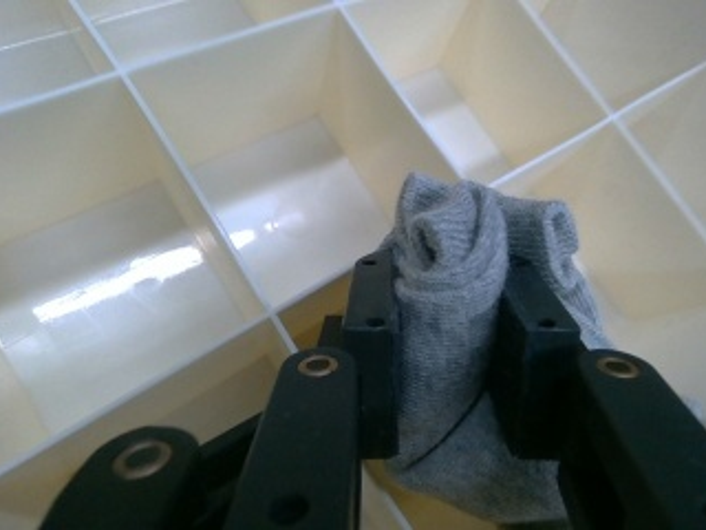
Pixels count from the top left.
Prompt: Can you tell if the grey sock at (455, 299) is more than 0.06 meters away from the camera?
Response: Yep

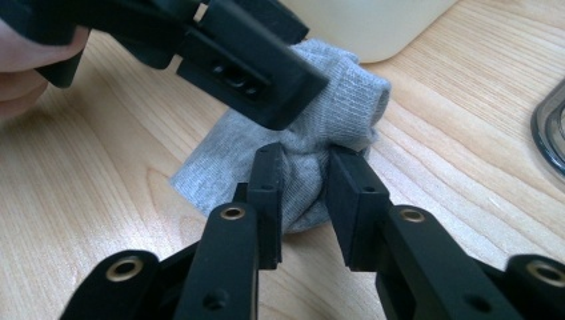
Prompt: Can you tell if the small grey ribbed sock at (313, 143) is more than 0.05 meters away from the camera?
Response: Yep

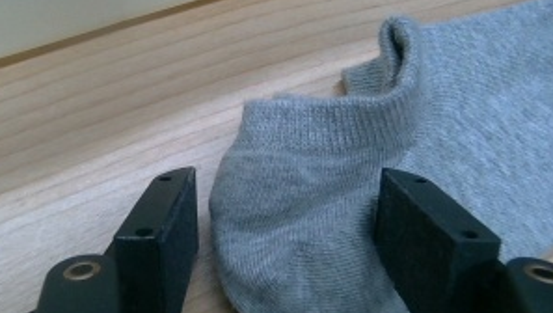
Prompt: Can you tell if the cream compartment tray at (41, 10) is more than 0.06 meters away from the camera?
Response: Yep

